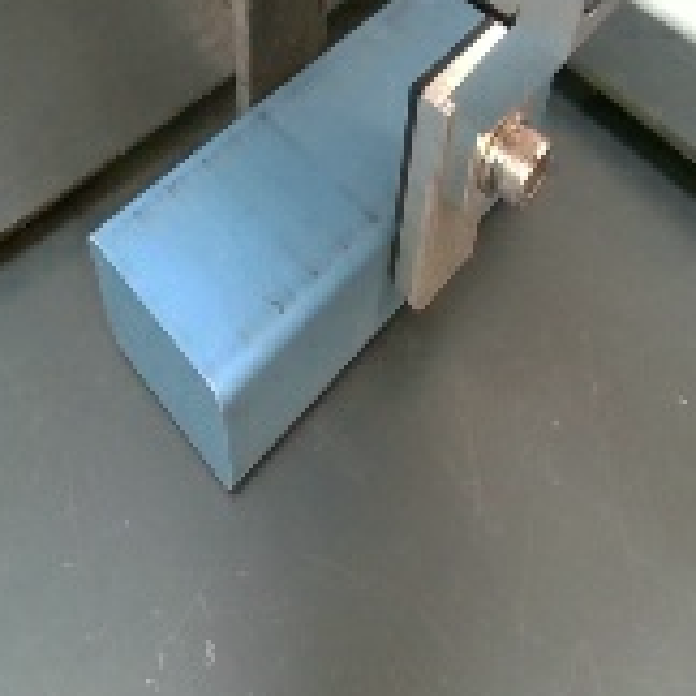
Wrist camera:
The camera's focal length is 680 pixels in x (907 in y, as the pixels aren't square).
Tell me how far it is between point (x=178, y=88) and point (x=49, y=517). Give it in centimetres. About 8.7 cm
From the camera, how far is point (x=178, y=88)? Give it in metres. About 0.169 m
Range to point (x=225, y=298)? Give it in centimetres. About 12.8 cm
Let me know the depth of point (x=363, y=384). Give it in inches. About 5.7 in
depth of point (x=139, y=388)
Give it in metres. About 0.141 m
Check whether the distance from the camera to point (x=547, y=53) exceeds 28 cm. No
